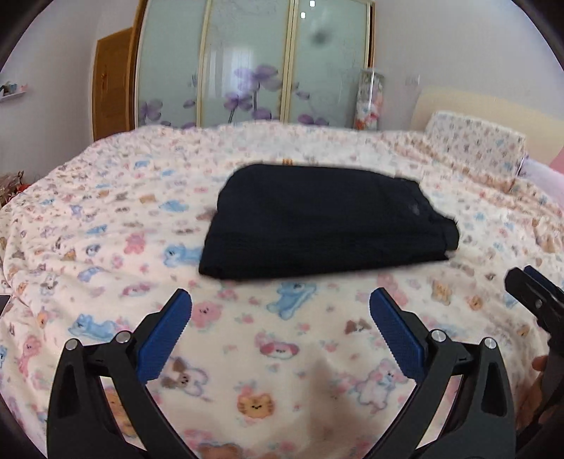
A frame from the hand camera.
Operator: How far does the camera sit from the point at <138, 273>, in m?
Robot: 0.184 m
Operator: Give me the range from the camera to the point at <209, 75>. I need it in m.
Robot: 1.654 m
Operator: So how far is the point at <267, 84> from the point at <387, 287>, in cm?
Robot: 223.2 cm
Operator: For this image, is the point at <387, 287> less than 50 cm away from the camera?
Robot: yep
